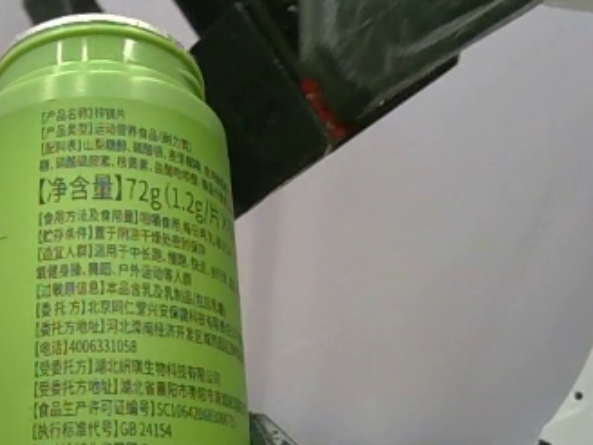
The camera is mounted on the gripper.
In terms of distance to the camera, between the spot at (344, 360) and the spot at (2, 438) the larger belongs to the spot at (344, 360).
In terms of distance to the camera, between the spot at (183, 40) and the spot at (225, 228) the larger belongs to the spot at (183, 40).
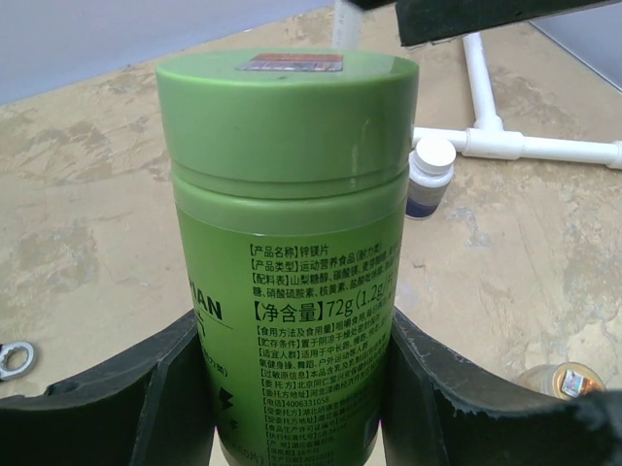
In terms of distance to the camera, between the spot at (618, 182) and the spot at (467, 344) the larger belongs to the spot at (618, 182).
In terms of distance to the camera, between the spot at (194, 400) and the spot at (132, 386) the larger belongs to the spot at (194, 400).
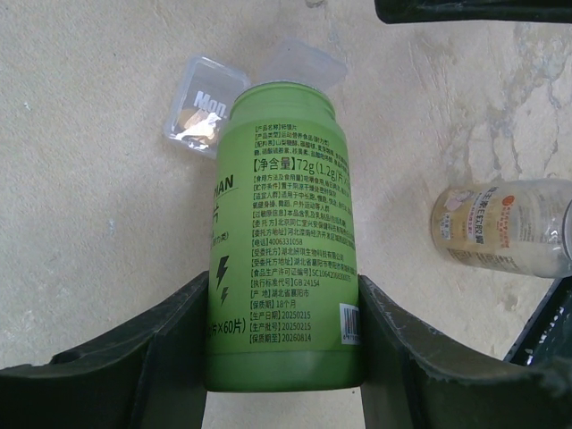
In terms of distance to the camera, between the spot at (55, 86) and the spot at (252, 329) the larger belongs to the spot at (55, 86).
